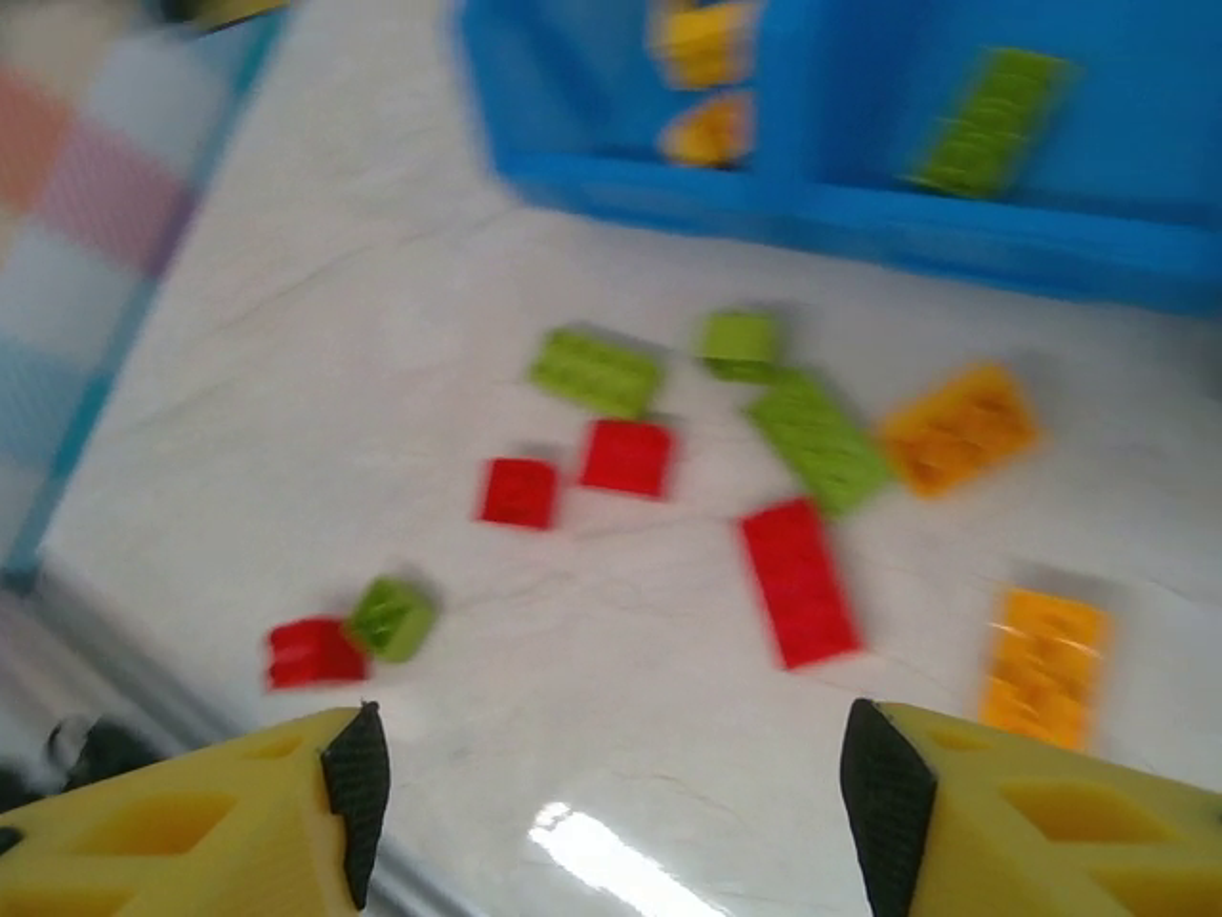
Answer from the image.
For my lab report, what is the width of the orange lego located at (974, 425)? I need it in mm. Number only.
35
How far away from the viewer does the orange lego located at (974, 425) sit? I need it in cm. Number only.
27
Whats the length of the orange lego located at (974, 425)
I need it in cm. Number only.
5
